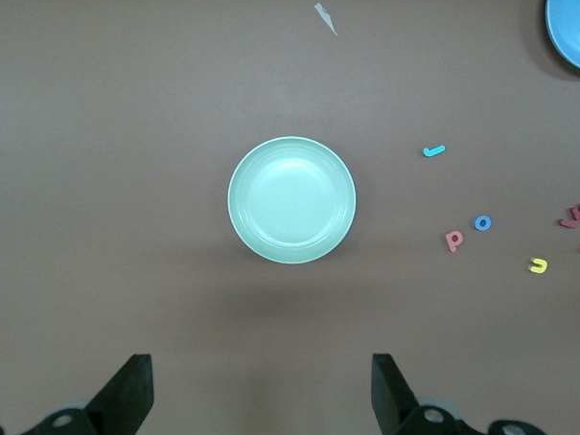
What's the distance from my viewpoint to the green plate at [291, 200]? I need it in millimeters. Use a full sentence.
The range from the camera to the green plate at [291, 200] is 594 millimeters.

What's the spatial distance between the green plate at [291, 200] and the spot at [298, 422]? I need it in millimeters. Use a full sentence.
The vector from the green plate at [291, 200] to the spot at [298, 422] has a length of 400 millimeters.

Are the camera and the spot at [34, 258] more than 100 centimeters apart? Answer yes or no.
no

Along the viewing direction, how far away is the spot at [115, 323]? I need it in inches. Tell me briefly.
The depth of the spot at [115, 323] is 24.9 inches.

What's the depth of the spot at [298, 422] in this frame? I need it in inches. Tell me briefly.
The depth of the spot at [298, 422] is 25.9 inches.

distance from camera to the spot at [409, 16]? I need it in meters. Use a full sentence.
From the lens, the spot at [409, 16] is about 0.556 meters away.

